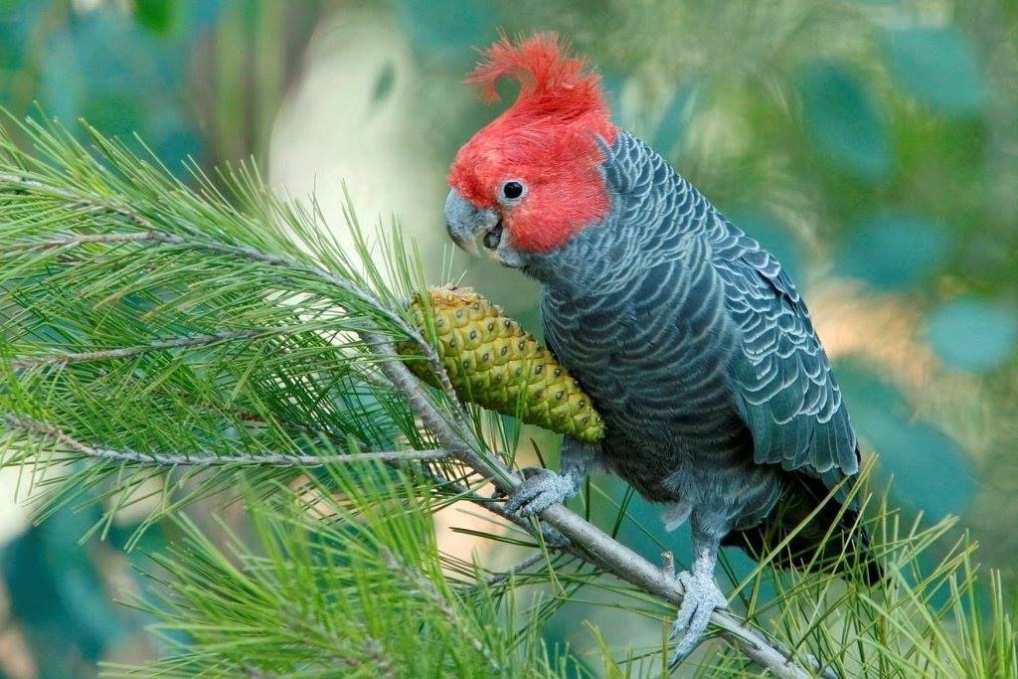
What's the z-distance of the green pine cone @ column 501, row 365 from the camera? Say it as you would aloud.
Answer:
Twenty-three inches
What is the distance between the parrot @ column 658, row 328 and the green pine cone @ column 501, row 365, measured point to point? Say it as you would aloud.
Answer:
Five inches
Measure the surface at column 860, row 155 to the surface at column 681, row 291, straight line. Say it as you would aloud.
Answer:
Nine inches
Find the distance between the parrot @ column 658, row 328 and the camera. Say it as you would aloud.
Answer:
Twenty-seven inches
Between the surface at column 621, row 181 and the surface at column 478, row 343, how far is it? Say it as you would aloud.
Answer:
Seven inches
